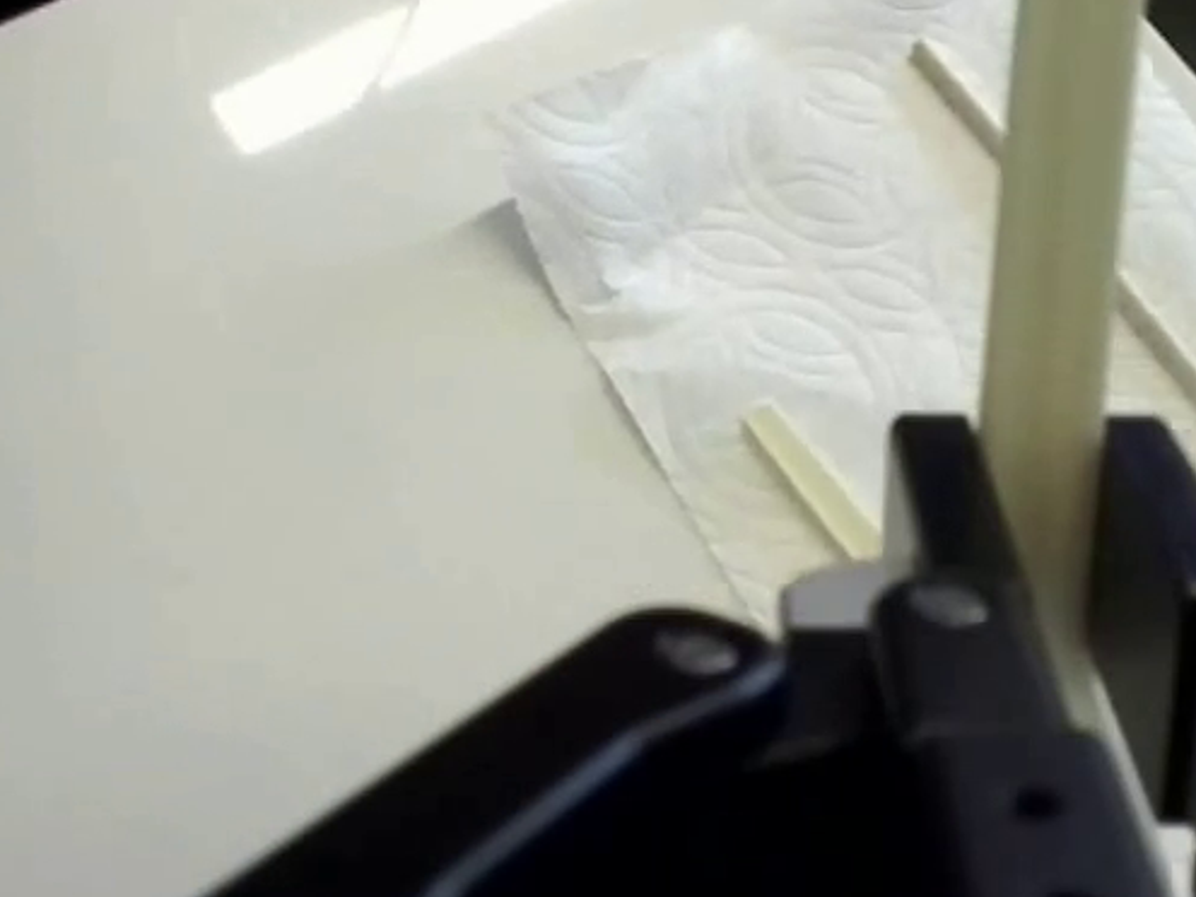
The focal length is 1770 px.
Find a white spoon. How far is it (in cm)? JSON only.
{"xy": [1071, 97], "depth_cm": 15.1}
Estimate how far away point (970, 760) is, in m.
0.102
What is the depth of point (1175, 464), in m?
0.157
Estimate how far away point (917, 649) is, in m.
0.123
